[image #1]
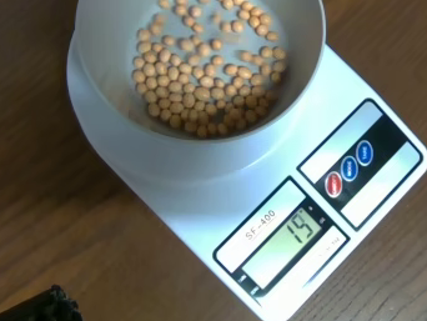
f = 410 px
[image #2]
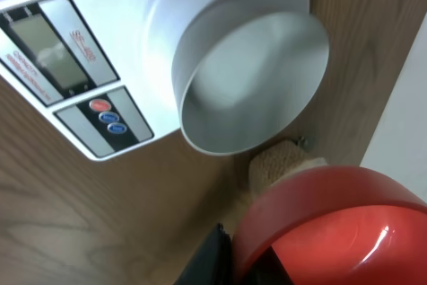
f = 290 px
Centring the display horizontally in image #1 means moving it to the left.
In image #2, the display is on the left.
